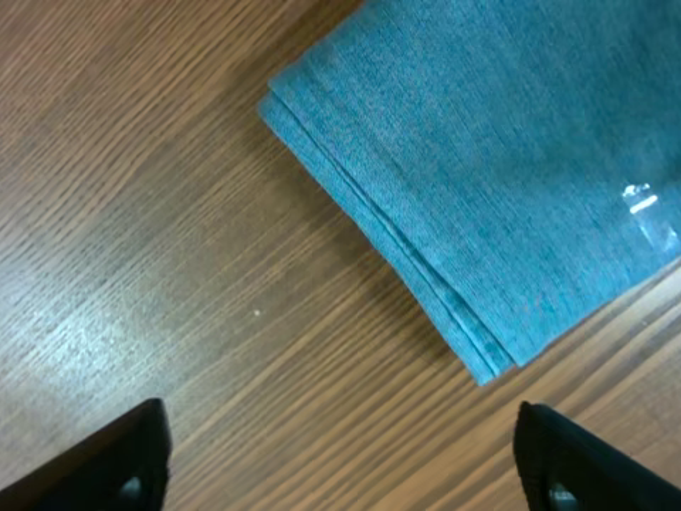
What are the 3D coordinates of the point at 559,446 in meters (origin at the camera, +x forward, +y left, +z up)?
(0.076, -0.037, -0.032)

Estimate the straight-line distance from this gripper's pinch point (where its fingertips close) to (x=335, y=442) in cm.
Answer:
18.4

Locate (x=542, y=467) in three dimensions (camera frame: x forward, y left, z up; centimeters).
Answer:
(8.2, -3.7, -3.9)

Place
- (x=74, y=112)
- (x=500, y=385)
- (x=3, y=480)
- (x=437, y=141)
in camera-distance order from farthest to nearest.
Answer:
(x=3, y=480) > (x=500, y=385) > (x=74, y=112) > (x=437, y=141)

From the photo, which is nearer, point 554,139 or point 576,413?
point 554,139

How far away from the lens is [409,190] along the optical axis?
0.187 meters

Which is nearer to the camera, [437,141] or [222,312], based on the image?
[437,141]

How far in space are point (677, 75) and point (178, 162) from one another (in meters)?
0.224

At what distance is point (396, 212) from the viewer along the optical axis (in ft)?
0.615

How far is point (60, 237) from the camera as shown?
0.798ft

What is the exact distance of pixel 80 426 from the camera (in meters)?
0.267

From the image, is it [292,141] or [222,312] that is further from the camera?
[222,312]

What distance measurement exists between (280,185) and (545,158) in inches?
4.91

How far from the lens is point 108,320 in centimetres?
25.2

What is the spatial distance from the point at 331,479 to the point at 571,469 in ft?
0.735

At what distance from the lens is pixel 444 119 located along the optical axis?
0.612 ft

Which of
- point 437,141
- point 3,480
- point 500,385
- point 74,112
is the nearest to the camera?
point 437,141

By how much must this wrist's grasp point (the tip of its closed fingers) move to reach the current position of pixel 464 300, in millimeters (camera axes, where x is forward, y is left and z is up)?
(101, -51, 15)

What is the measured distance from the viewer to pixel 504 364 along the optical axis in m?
0.216

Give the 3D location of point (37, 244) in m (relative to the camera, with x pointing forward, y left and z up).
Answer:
(0.244, 0.159, 0.006)

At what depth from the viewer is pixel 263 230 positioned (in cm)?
23.9

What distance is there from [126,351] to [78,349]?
2.7cm

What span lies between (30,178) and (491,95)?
0.227 metres

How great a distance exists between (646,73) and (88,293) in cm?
28.3

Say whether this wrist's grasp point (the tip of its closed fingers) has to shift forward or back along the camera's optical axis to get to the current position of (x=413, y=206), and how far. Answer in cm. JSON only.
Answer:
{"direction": "forward", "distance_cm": 9.3}

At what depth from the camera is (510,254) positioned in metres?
0.194

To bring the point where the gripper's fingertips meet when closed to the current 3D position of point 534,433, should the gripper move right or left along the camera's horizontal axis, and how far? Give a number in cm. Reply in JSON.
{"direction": "right", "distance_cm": 3.4}
